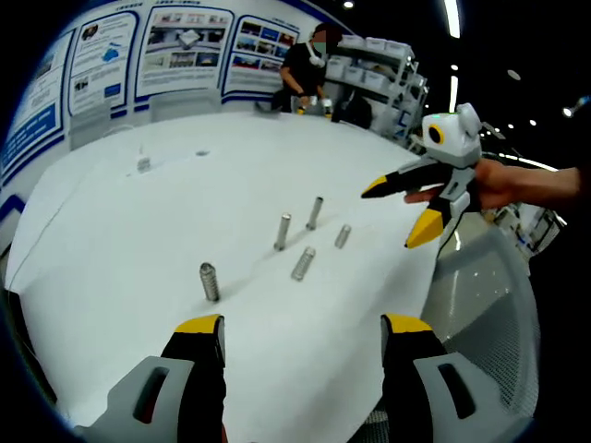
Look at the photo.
Estimate the camera's range to point <320, 218>.
A: 354 millimetres B: 176 millimetres C: 43 millimetres D: 87 millimetres
-> A: 354 millimetres
Give me the range from the camera to point <397, 286>.
A: 500 millimetres B: 143 millimetres C: 267 millimetres
-> C: 267 millimetres
How far would I have to move to get from point <397, 286> to point <244, 103> in a straight line?
A: 6886 millimetres B: 4201 millimetres C: 2562 millimetres D: 1563 millimetres
-> C: 2562 millimetres
Order point <210, 87> and point <347, 152> by distance to the camera: which is closest?
A: point <210, 87> B: point <347, 152>
-> B: point <347, 152>
